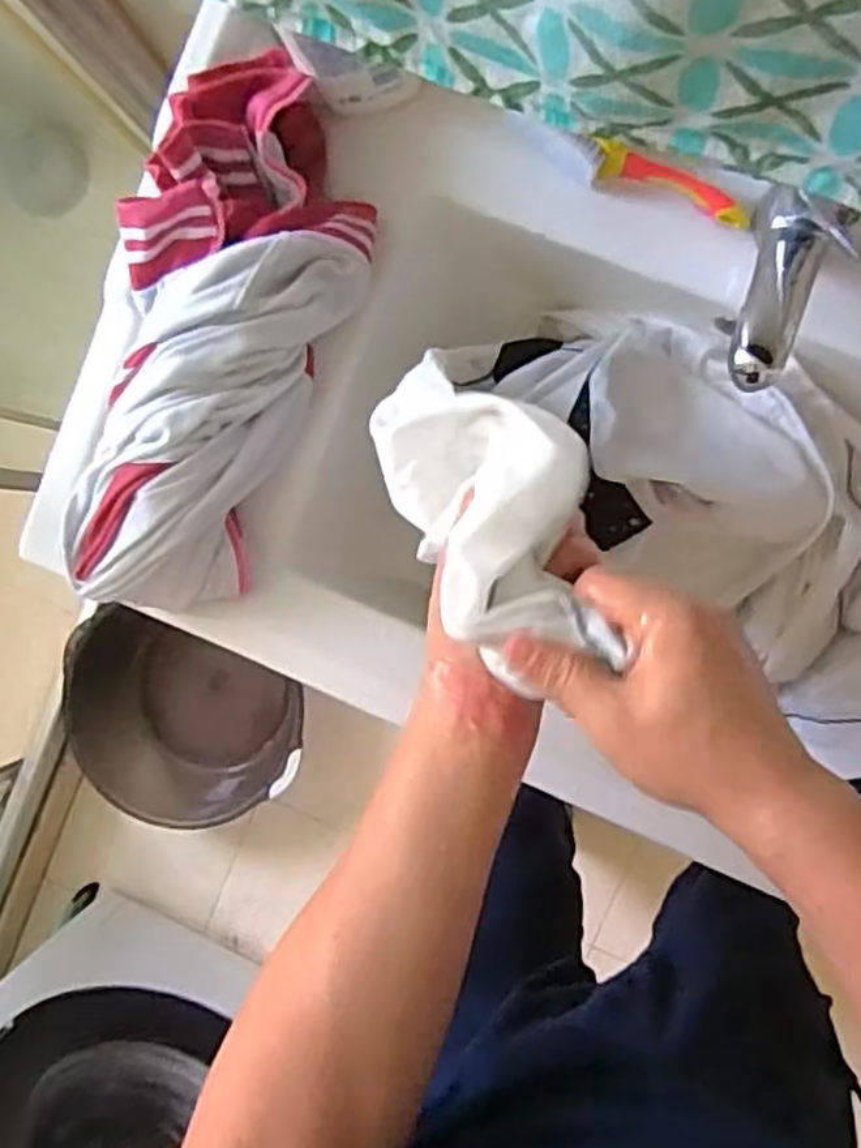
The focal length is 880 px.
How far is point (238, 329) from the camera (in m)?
0.536
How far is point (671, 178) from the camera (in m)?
0.561
